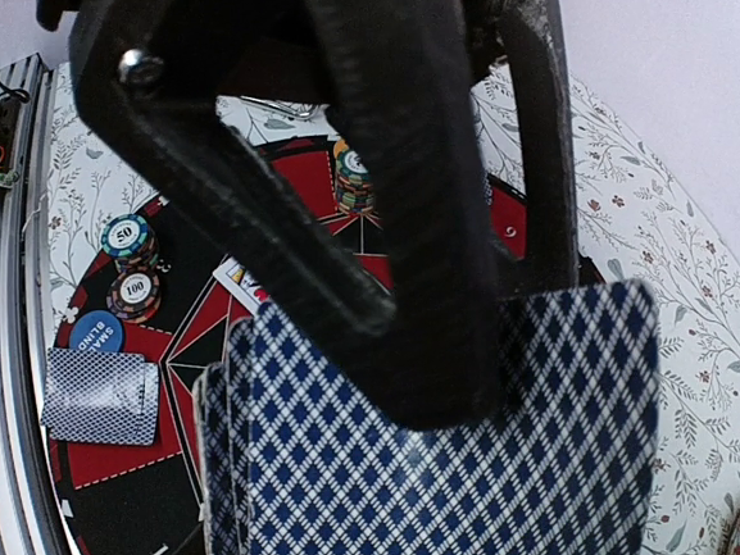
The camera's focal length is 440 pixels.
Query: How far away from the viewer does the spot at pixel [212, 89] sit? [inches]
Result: Roughly 2.4 in.
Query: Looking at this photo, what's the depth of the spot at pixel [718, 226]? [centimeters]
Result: Roughly 43.1 cm.
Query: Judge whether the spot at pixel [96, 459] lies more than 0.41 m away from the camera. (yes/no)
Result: No.
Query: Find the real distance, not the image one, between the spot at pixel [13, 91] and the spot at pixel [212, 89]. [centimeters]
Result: Roughly 59.9 cm.
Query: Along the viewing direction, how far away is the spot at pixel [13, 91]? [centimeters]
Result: Roughly 40.2 cm.
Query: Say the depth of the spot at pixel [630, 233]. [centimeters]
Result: Roughly 40.7 cm.
